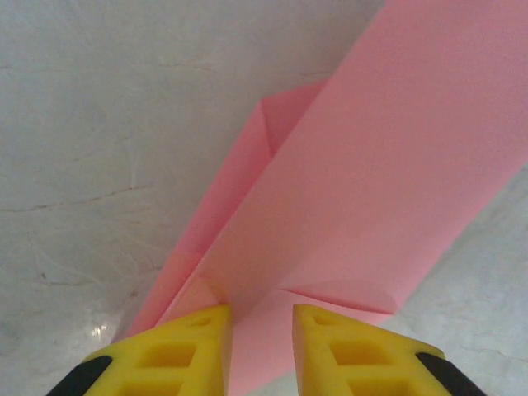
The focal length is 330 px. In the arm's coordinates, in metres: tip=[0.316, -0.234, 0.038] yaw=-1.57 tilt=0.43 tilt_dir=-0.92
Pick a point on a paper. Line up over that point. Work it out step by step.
Paper: pixel (371, 165)
Spot straight below the gripper: (242, 292)
Gap right in the image ≈ 0.046 m
Gap up in the image ≈ 0.041 m
Image right, in the arm's axes = (cos(yaw), sin(yaw)) = (cos(-1.57), sin(-1.57)) = (0.001, -1.000)
Image up, in the arm's axes = (-sin(yaw), cos(yaw)) = (1.000, 0.001)
Move = gap right × image right + gap up × image up = 0.046 × (0.001, -1.000) + 0.041 × (1.000, 0.001) = (0.041, -0.046) m
Goal = tip + move = (0.316, -0.234) + (0.041, -0.046) = (0.357, -0.280) m
Distance to move = √(0.041² + (-0.046)²) = 0.062 m
Lined up before the move (within 0.02 m)? 0.062 ≥ 0.02, so no
